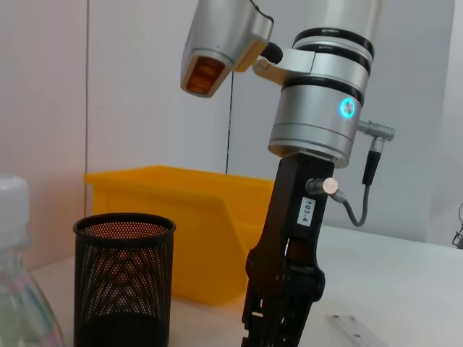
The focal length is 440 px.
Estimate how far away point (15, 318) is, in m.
0.132
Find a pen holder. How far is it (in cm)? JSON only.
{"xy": [124, 283], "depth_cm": 33.9}
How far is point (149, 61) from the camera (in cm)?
67.2
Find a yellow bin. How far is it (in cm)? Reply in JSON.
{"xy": [194, 216], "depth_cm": 44.7}
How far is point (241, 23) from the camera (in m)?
0.272
